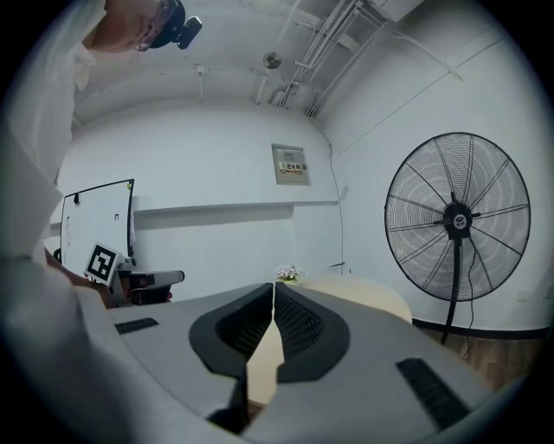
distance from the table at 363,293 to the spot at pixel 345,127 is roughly 195 centimeters
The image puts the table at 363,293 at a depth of 60 centimeters.
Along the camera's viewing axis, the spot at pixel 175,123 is 114 centimeters out.
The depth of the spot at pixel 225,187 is 122 centimeters.
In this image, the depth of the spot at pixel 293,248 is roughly 151 centimeters.
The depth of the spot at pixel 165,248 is 104 centimeters.
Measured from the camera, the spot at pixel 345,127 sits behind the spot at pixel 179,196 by 39 centimeters.
